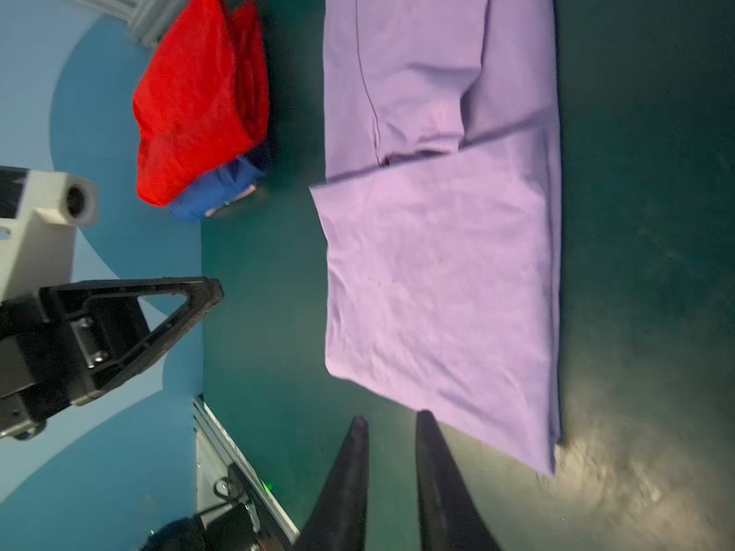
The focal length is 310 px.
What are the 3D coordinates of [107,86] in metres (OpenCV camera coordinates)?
(-0.430, -0.294, 0.521)

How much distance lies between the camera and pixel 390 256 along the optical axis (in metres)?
0.255

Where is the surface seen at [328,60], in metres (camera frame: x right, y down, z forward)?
(-0.036, -0.190, 0.282)

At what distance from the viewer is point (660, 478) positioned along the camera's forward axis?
15.7 centimetres

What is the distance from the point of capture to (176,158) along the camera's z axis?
0.389 m

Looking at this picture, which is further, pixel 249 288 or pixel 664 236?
pixel 249 288

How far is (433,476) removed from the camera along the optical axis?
68 millimetres

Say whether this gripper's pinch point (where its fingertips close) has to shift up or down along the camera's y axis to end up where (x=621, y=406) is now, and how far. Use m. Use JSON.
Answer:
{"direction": "down", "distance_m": 0.023}

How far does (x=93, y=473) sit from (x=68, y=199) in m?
0.685

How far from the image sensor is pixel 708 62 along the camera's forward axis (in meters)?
0.126

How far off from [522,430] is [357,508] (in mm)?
169

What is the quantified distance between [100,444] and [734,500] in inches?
34.00

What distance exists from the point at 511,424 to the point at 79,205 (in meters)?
0.303

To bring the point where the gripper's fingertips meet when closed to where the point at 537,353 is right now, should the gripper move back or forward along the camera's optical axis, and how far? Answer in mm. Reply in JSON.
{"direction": "forward", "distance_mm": 89}

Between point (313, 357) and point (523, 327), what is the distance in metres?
0.258

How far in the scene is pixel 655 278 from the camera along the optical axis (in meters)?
0.149

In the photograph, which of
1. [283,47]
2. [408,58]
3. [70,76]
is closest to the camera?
[408,58]

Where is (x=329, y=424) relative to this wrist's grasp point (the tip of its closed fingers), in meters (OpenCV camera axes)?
(-0.047, 0.114, 0.272)

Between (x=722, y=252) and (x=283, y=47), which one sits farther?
(x=283, y=47)

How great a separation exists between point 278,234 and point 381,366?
0.227 metres

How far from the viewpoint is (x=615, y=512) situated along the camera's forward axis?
0.174 meters

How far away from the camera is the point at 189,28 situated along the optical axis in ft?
1.218

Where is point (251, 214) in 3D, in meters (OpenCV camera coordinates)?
(-0.170, -0.087, 0.465)

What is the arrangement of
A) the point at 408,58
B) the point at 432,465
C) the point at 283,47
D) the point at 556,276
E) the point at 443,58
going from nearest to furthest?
1. the point at 432,465
2. the point at 556,276
3. the point at 443,58
4. the point at 408,58
5. the point at 283,47

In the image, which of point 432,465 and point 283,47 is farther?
point 283,47

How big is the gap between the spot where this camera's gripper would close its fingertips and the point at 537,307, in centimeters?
13.2

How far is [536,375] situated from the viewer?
0.619 feet
